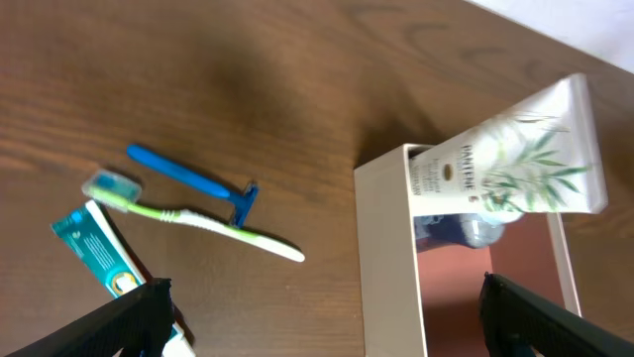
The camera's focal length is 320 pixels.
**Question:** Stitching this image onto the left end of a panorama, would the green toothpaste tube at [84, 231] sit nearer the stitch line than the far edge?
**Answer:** No.

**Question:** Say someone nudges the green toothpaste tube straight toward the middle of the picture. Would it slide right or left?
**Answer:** Right.

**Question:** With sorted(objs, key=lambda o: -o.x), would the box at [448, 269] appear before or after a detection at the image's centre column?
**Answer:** Before.

